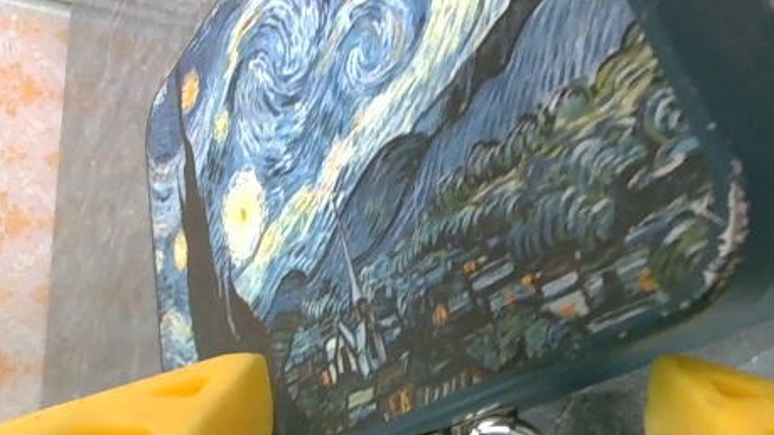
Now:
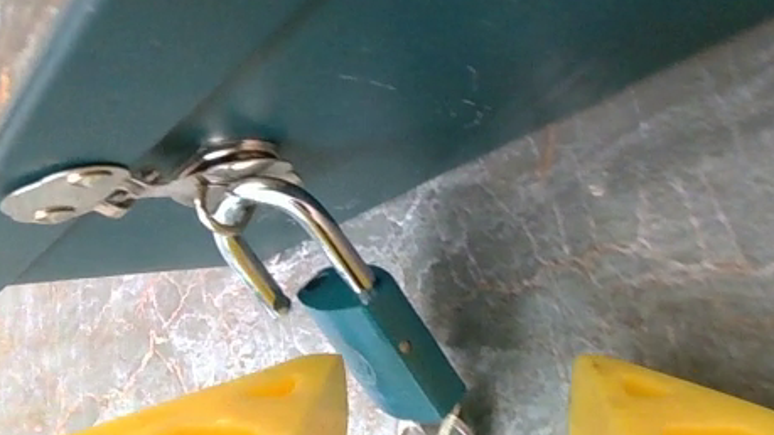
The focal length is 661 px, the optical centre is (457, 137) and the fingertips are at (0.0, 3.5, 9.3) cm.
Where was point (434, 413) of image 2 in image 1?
out of view
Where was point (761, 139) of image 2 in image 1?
out of view
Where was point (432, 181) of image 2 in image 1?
[585, 389]
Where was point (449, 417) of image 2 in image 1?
out of view
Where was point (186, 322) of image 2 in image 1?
out of view
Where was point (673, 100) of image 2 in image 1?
out of view
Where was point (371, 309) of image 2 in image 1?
out of view
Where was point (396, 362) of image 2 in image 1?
out of view
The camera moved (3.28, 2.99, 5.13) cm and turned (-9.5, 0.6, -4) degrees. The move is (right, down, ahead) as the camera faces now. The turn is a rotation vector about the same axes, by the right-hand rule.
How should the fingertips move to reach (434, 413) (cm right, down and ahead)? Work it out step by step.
Same point in image 1: out of view, so can't triangulate
Depth ≈ 10.5 cm
Right of the camera = (x - centre x) × depth / focal length = (434 - 457) × 10.5 / 661 = -0.4 cm
Down from the camera = (y - centre y) × depth / focal length = (413 - 137) × 10.5 / 661 = 4.4 cm
From the fingertips = (right, down, depth) - fingertips = (-0.4, 4.4, 10.5) - (0.0, 3.5, 9.3) = (-0.4, 0.9, 1.2) cm
Would closing now pinch that exact spot? maybe
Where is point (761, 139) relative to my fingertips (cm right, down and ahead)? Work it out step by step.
Same point in image 1: out of view, so can't triangulate
Depth ≈ 8.5 cm
Right of the camera = (x - centre x) × depth / focal length = (761 - 457) × 8.5 / 661 = 3.9 cm
Down from the camera = (y - centre y) × depth / focal length = (139 - 137) × 8.5 / 661 = 0.0 cm
From the fingertips = (right, down, depth) - fingertips = (3.9, 0.0, 8.5) - (0.0, 3.5, 9.3) = (3.9, -3.5, -0.8) cm
Would closing now pinch that exact spot? no
